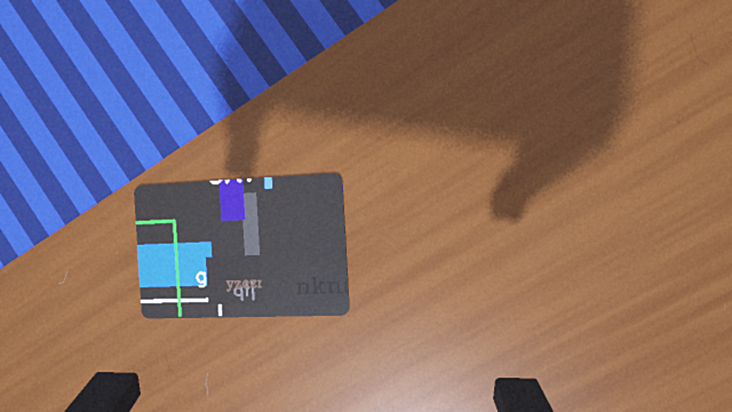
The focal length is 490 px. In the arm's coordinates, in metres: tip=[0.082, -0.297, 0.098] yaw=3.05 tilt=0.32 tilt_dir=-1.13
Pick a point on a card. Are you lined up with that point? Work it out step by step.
Card: pixel (243, 247)
Going straight down, the gripper lands at: (360, 320)
Gap right in the image ~ -0.047 m
Gap up in the image ~ 0.027 m
Image right, in the arm's axes = (cos(yaw), sin(yaw)) = (cos(3.05), sin(3.05)) = (-0.996, 0.091)
Image up, in the arm's axes = (-sin(yaw), cos(yaw)) = (-0.091, -0.996)
Move = gap right * image right + gap up * image up = -0.047 * (-0.996, 0.091) + 0.027 * (-0.091, -0.996) = (0.044, -0.031) m
Goal = tip + move = (0.082, -0.297) + (0.044, -0.031) = (0.126, -0.328) m
Length of the move = sqrt(0.044**2 + (-0.031)**2) = 0.054 m
Lined up (within 0.02 m)? 0.054 >= 0.02, so no
